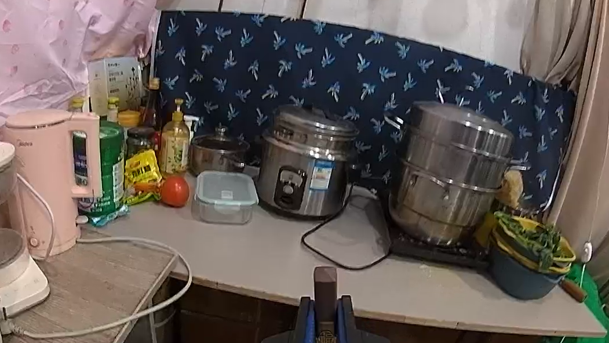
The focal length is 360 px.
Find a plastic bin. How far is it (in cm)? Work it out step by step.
Position in the image: (226, 197)
Edge pixels: (194, 195), (258, 200)
Size in pixels = √((258 - 194)² + (200 - 195)²) = 64 px
True size ≈ 15.1 cm
Distance from the camera = focal length · true size / size in pixels = 360 · 15.1 / 64 = 84.9 cm
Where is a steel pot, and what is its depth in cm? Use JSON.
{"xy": [219, 152], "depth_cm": 99.3}
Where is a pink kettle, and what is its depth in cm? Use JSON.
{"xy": [39, 134], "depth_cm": 42.5}
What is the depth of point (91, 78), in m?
0.795
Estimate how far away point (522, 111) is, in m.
1.041
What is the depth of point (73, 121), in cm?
47.8
